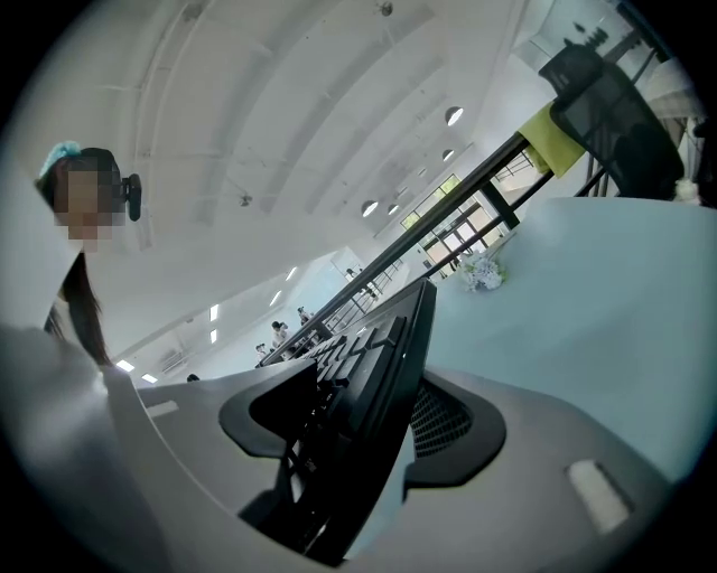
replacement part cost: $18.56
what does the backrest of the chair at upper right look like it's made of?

black mesh

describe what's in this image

A tilted fisheye view from a gripper holding a black keyboard near a pale blue surface, with a person wearing head-mounted gear at left and a large white hall with railings behind.

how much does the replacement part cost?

$18.56

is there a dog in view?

no

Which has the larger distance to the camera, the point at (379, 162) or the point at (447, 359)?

the point at (379, 162)

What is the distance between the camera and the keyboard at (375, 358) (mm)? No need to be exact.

86mm

